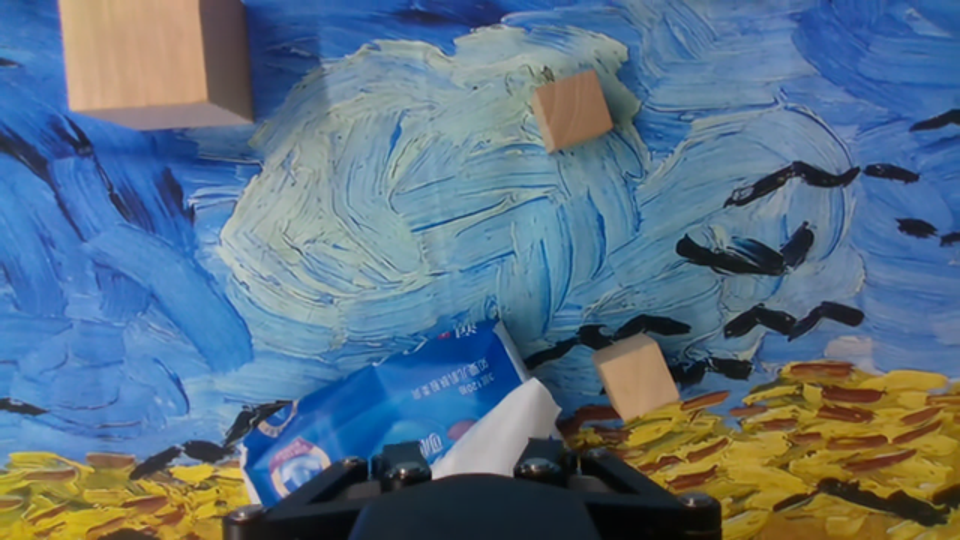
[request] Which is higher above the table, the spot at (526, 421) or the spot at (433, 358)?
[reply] the spot at (526, 421)
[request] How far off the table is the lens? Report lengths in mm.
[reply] 350mm
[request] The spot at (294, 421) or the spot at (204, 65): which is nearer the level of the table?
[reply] the spot at (294, 421)
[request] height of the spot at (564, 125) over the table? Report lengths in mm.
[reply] 27mm
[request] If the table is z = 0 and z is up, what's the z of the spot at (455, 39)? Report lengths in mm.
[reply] 0mm
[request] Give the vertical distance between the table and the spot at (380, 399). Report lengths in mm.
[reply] 34mm
